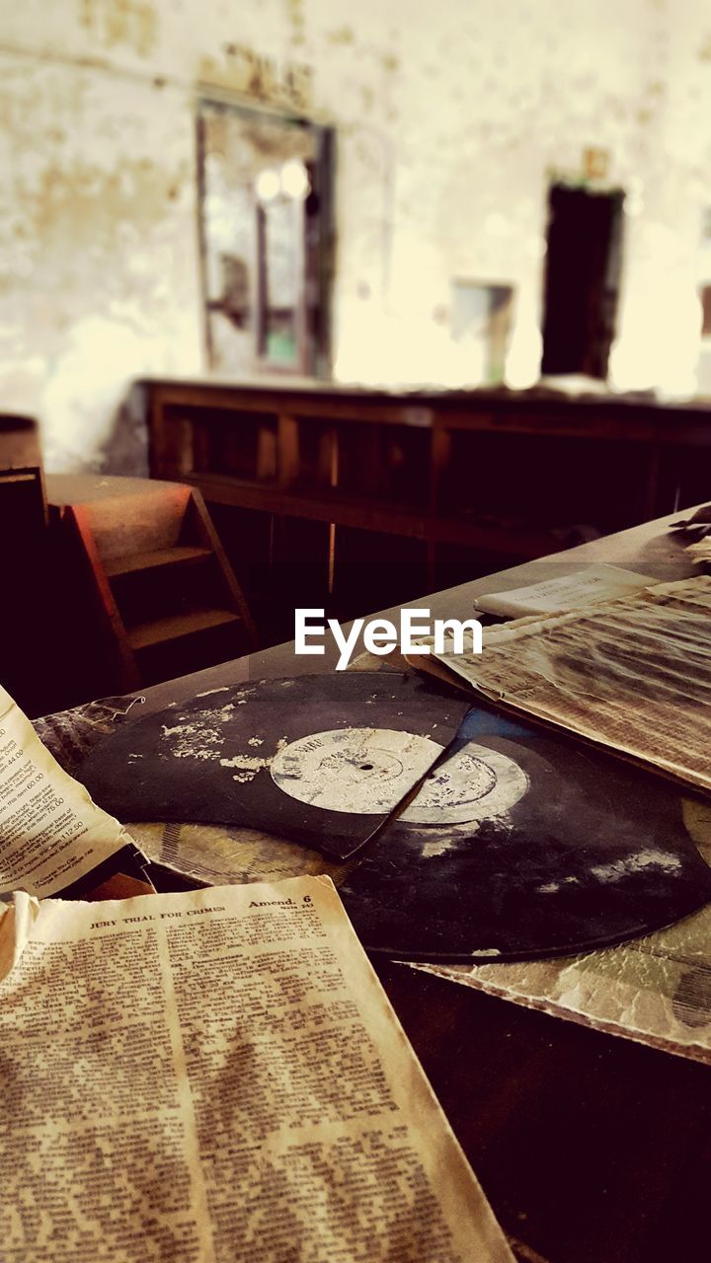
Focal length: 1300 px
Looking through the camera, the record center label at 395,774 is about 26.3 inches away.
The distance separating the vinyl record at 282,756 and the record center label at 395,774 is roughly 2.4 inches.
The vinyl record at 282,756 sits 27.0 inches from the camera.
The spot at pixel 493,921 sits 23.0 inches from the camera.
